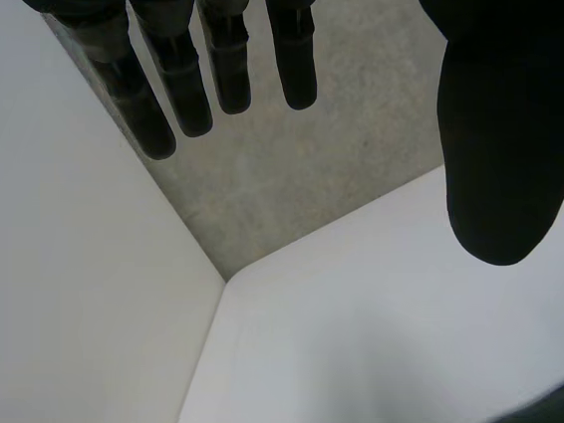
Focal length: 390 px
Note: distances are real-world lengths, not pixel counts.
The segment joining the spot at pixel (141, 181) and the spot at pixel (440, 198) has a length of 48.2 centimetres.
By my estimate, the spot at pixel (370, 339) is 42.0 centimetres from the camera.
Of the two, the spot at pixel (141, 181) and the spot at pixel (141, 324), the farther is the spot at pixel (141, 181).
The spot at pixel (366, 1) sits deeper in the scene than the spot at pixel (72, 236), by 15.1 centimetres.
